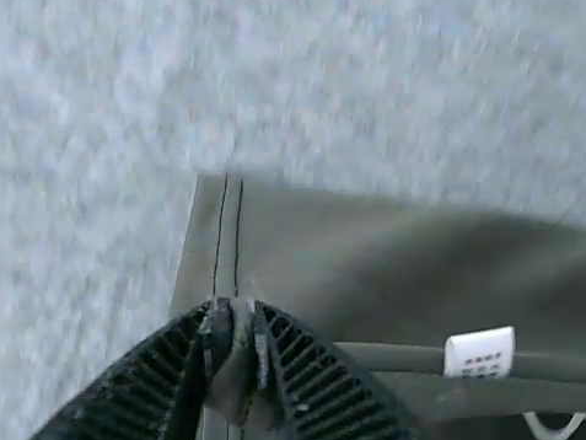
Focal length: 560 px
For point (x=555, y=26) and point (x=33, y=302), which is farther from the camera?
Point (x=555, y=26)
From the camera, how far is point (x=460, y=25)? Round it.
Approximately 26 cm
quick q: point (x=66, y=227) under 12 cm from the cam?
Nope
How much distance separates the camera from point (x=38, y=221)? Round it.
Approximately 23 cm
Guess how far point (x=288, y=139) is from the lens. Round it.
Approximately 25 cm
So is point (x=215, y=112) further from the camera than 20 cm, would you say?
Yep
